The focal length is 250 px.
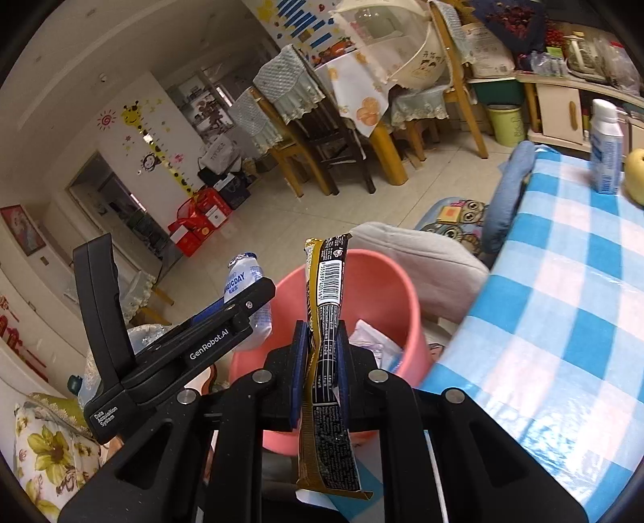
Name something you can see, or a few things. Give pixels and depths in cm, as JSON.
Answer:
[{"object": "pink bin", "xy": [387, 289], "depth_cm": 26.2}, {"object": "grey cushion", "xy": [435, 273], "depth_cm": 28.4}]

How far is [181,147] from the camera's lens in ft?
8.046

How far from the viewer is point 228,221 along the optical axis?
8.607ft

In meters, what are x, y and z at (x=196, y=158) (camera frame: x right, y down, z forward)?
(-1.614, -1.357, 2.618)

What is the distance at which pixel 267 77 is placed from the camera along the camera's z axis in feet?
3.182

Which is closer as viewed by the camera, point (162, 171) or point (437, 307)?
point (437, 307)

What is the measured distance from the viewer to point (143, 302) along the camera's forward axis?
1558 mm

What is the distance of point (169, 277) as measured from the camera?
102.95 inches

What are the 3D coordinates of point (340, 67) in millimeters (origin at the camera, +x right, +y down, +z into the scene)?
(74, -912, 866)

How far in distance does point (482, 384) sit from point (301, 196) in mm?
1890

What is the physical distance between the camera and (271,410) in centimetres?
6.5

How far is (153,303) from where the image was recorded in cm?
220.8

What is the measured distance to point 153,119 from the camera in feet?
6.927

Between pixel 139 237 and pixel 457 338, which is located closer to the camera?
pixel 457 338

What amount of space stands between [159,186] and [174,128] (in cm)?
77.0

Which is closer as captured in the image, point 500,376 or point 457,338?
point 500,376

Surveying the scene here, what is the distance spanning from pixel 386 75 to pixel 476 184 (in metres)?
0.659

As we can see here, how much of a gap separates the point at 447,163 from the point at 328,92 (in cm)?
76.5
